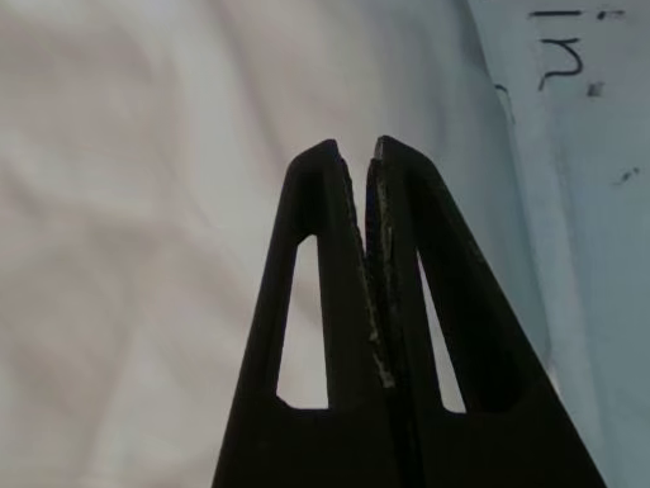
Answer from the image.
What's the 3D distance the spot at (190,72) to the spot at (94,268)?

Measured point to point, the spot at (190,72) and the spot at (94,268) are 6.4 centimetres apart.

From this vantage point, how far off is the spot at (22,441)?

The estimated depth of the spot at (22,441) from the camera is 20.6 centimetres.

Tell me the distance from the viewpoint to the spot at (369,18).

The estimated depth of the spot at (369,18) from the camera is 28.4 centimetres.

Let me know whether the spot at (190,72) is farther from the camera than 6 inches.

yes

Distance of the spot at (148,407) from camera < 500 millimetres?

yes

